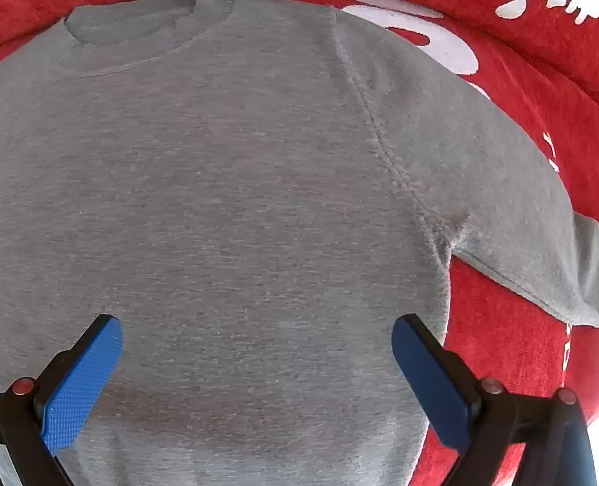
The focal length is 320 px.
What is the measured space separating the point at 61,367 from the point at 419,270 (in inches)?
7.26

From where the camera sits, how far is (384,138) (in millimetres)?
187

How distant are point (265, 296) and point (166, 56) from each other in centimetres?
17.7

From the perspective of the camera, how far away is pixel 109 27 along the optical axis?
18.7cm

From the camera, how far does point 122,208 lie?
16.7 centimetres

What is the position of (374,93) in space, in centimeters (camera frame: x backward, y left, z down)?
(-19.1, -5.2, -9.7)

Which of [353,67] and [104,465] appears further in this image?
[353,67]

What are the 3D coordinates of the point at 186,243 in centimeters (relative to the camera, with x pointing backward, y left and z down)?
(-17.0, 6.3, 0.1)

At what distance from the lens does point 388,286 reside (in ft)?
0.598

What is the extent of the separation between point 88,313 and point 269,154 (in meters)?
0.147

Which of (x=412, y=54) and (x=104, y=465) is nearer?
(x=104, y=465)

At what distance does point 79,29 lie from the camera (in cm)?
18.1

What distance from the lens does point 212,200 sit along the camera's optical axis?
0.567ft

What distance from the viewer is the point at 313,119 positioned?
182 millimetres

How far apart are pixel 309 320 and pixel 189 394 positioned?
0.258ft

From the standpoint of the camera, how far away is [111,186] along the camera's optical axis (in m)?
0.167

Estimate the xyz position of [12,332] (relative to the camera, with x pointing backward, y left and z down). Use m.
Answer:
(-0.152, 0.200, 0.070)

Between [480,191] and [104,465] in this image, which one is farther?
[480,191]

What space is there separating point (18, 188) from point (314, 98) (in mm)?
216

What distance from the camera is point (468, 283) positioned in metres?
0.208

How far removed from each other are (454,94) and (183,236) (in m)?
0.223
